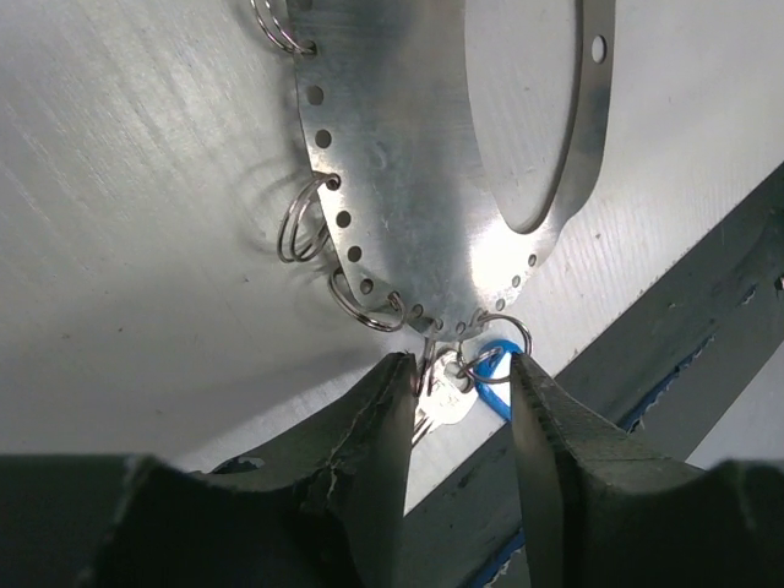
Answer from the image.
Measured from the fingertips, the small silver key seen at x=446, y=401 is 3cm away.
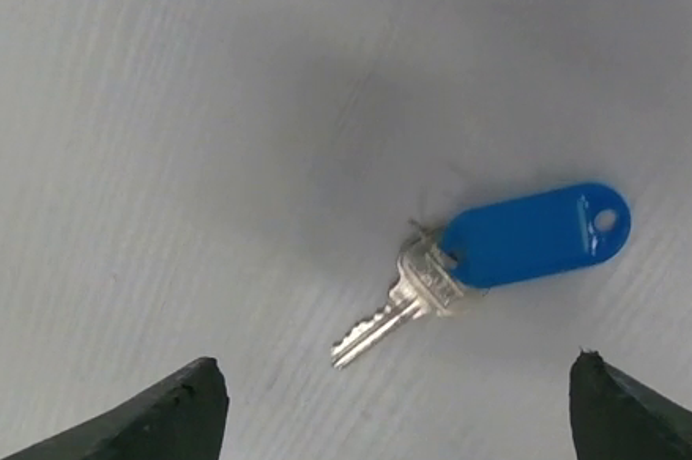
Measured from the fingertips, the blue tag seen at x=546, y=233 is 5cm away.
